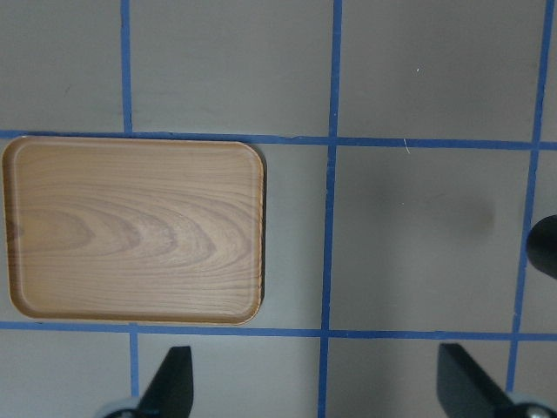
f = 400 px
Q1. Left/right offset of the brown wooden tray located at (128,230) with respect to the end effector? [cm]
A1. For the fingers to line up with the brown wooden tray located at (128,230), the hand should shift 20.2 centimetres to the left.

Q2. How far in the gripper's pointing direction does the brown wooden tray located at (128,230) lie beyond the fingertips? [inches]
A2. Looking down the gripper's axis, the fingertips are behind the brown wooden tray located at (128,230) by 13.1 inches.

